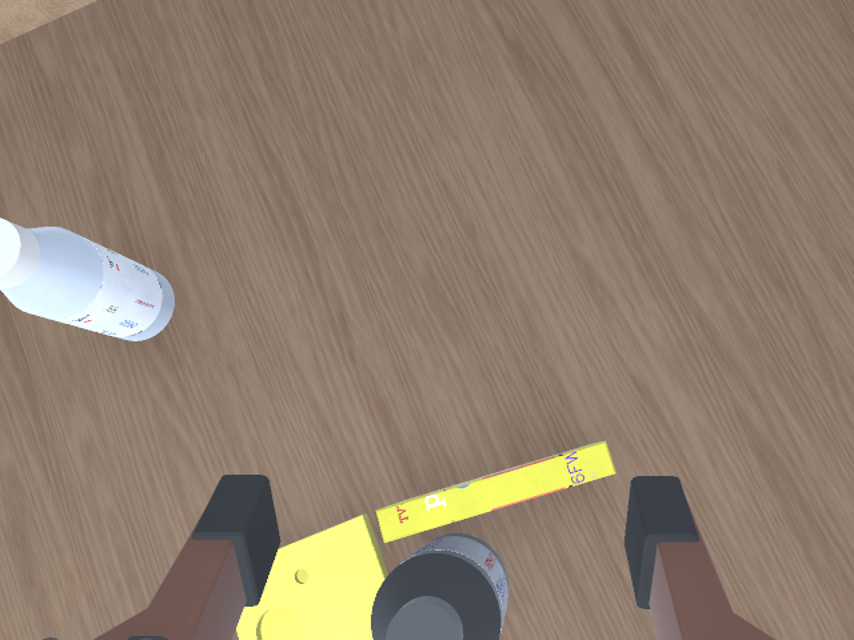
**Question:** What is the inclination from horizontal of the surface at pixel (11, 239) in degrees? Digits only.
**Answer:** 1

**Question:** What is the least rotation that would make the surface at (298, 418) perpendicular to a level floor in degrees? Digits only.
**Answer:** 90

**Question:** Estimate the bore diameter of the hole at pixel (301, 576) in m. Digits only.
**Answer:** 0.008

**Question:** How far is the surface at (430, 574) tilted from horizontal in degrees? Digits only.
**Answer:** 55

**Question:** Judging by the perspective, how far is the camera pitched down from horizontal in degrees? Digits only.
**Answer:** 76

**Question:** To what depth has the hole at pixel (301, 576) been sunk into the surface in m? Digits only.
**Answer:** 0.004

